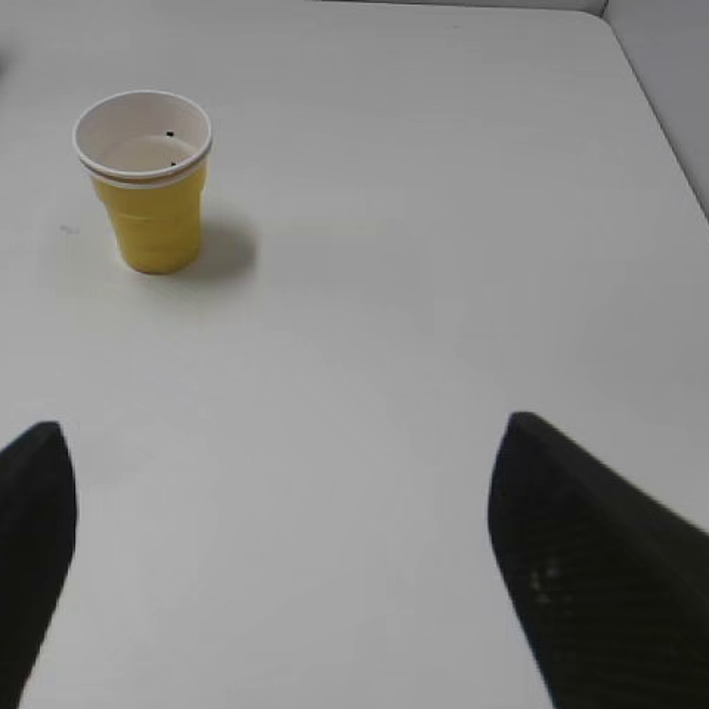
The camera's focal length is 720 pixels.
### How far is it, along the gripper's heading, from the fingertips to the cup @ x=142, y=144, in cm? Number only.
31.5

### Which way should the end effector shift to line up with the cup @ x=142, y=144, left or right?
left

